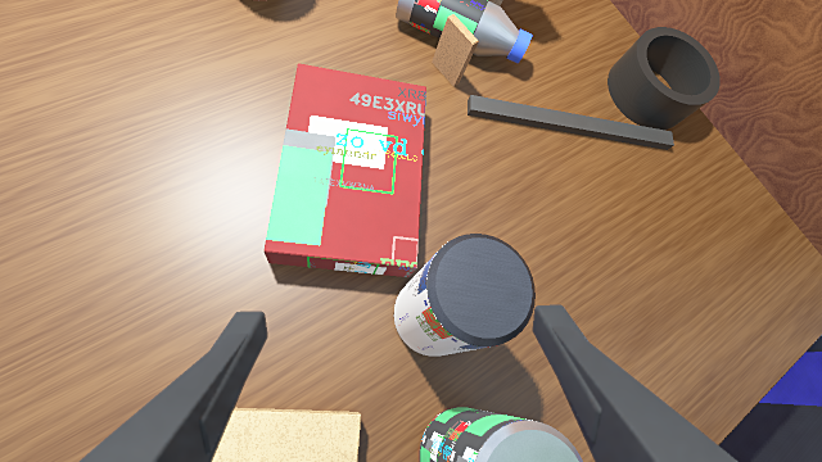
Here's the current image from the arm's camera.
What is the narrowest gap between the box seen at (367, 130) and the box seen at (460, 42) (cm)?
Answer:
4.9 cm
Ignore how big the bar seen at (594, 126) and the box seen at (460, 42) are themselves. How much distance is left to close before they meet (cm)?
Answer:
2.0 cm
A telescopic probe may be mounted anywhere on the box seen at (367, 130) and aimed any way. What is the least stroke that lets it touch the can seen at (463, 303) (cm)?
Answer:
0.4 cm
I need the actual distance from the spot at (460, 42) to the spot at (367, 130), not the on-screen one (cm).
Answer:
12.5 cm
